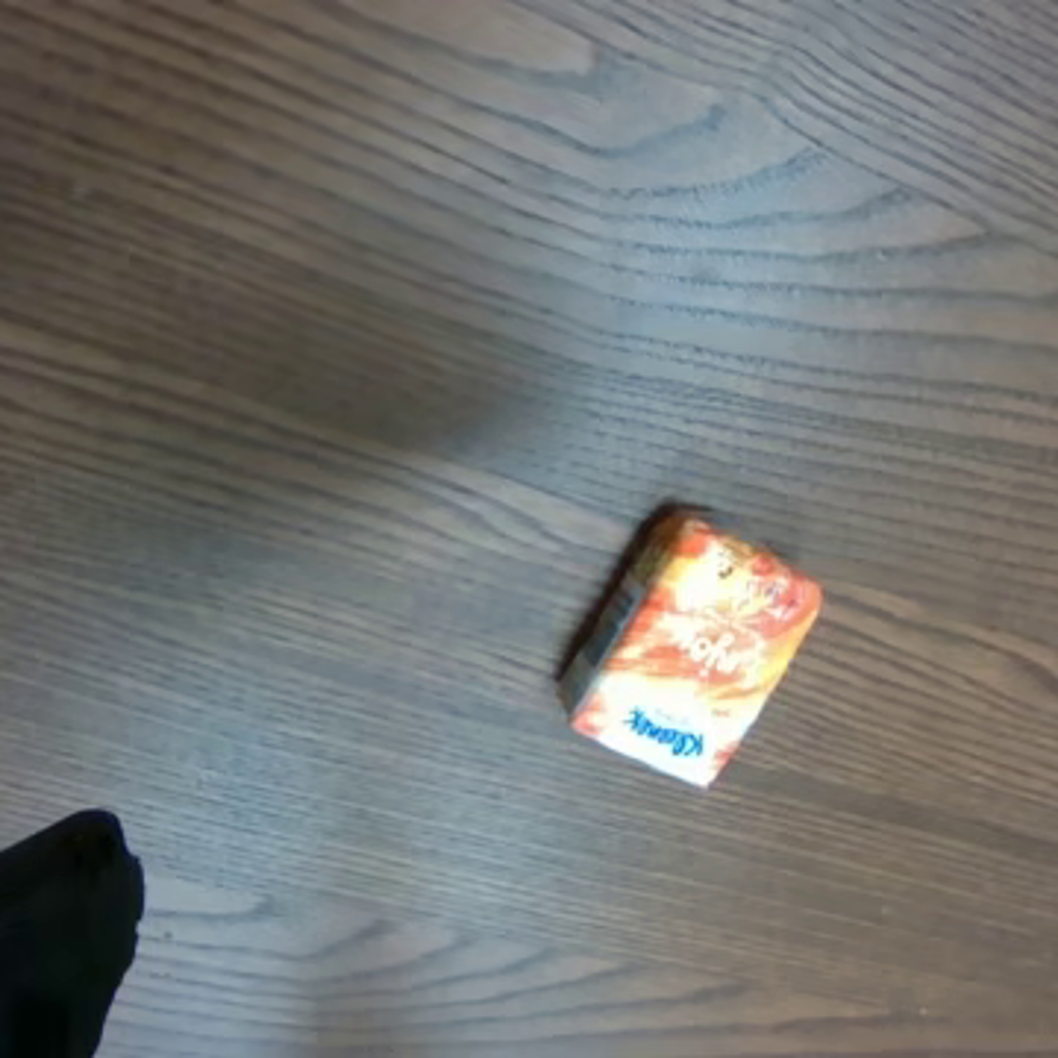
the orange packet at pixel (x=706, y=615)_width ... 57 millimetres.
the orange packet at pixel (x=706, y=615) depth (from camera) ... 284 millimetres.
